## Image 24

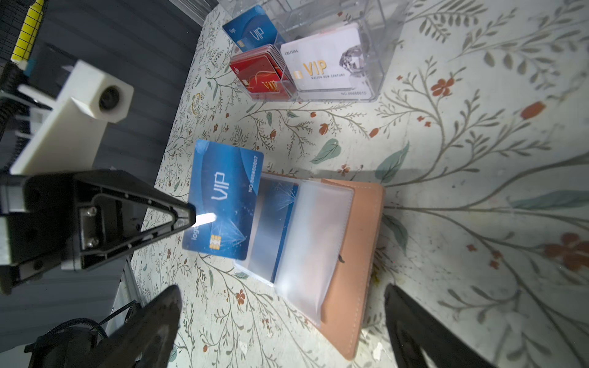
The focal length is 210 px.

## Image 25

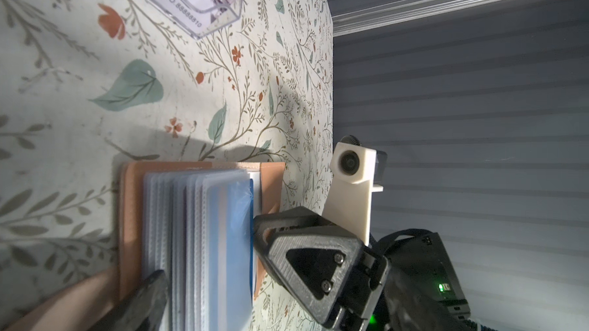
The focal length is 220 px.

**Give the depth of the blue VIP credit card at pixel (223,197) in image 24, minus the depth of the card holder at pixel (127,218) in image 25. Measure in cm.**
7.1

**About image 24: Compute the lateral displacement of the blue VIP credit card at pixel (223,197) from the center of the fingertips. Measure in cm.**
4.6 to the left

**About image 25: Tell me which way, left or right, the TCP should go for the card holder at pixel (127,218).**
left

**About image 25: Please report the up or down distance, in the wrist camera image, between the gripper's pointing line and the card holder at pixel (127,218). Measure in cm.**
2.4 up

